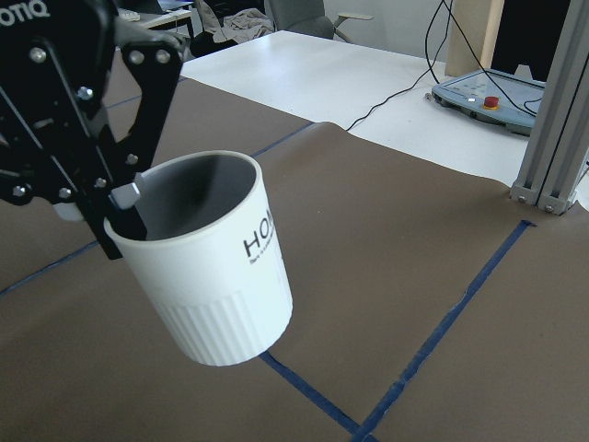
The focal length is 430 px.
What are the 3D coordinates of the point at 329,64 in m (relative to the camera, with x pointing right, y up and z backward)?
(0.105, 0.489, -1.347)

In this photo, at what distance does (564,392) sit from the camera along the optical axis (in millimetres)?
355

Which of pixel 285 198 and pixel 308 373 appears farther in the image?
pixel 285 198

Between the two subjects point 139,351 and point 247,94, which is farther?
point 247,94

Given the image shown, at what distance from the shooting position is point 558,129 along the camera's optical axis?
0.47 meters

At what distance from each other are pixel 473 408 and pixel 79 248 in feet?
1.57

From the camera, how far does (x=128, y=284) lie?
19.18 inches

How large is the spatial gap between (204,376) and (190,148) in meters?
0.45

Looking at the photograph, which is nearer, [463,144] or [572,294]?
[572,294]

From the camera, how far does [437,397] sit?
1.178 feet

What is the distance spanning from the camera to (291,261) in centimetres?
50.1

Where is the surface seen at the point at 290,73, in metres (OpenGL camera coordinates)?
(-0.017, 0.450, -1.309)

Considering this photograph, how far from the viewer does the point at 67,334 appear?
435 mm

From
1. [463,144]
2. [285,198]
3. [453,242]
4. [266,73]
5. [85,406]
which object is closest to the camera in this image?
[85,406]

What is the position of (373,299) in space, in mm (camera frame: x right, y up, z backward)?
(81, -84, -448)

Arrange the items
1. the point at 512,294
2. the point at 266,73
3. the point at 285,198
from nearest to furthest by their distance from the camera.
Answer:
the point at 512,294, the point at 285,198, the point at 266,73

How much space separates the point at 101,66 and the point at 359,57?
4.311 ft

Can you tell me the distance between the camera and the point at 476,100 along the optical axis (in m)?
0.98

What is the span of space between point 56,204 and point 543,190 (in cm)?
52.7

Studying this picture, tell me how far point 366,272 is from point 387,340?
3.65 inches

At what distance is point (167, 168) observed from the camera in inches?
10.25

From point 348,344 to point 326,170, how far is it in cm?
31.6

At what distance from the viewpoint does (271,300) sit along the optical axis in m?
0.26
